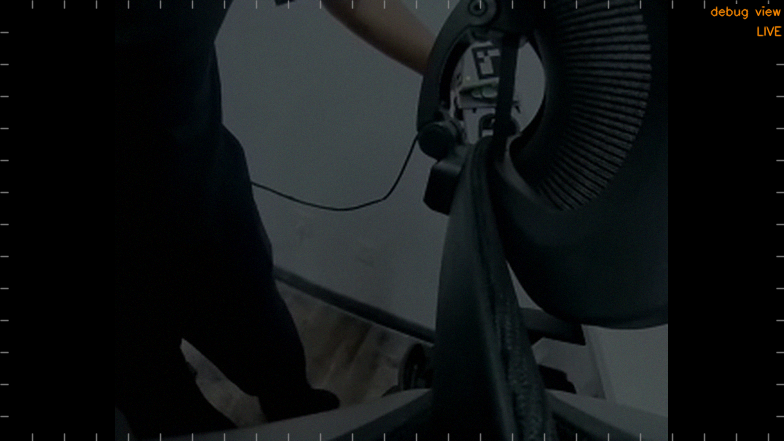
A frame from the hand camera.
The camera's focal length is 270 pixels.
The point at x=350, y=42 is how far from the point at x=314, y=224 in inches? Approx. 26.5 inches
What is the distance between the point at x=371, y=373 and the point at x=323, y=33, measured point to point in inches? Approx. 49.4 inches
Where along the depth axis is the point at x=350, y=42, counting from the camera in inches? Approx. 33.9 inches
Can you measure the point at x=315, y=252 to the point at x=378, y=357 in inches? Approx. 20.6 inches
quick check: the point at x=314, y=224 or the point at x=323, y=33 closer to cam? The point at x=323, y=33
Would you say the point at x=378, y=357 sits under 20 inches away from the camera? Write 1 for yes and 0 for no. 0
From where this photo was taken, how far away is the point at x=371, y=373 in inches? Approx. 41.6 inches
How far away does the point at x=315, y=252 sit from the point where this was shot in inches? Approx. 48.4 inches
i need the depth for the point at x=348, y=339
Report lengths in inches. Approx. 46.6 inches
